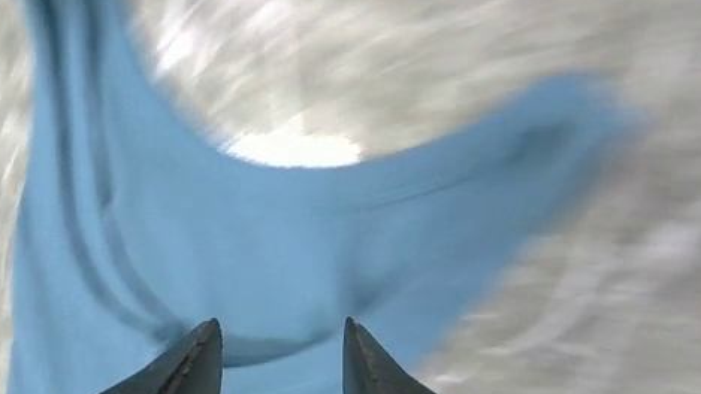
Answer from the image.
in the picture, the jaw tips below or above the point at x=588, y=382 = above
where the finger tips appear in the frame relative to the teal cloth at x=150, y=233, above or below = below
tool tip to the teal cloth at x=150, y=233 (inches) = 5.8
